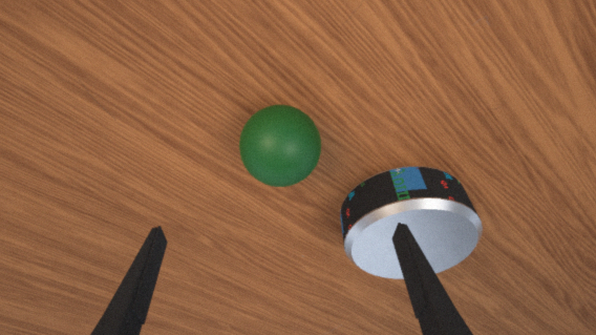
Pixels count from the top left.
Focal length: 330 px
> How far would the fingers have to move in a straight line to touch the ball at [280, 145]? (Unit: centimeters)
About 4.0 centimeters.
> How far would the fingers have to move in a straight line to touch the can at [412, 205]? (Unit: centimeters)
About 8.8 centimeters.
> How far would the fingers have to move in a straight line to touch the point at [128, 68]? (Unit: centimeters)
About 11.5 centimeters.
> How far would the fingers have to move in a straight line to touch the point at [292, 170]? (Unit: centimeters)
About 3.3 centimeters.
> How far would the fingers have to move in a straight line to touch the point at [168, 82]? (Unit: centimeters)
About 10.0 centimeters.
